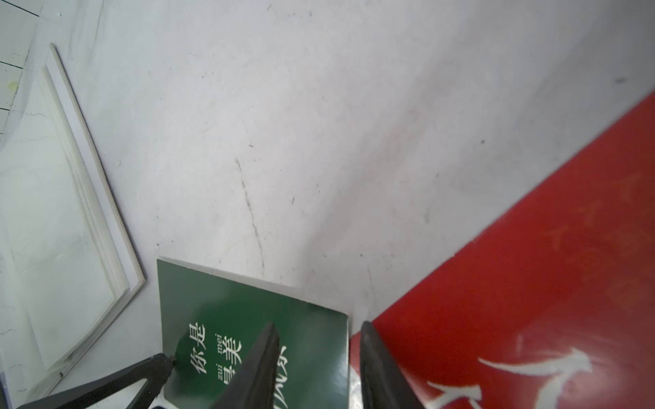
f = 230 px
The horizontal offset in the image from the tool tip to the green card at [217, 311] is six centimetres to the left.
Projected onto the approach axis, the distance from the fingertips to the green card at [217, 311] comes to three centimetres.
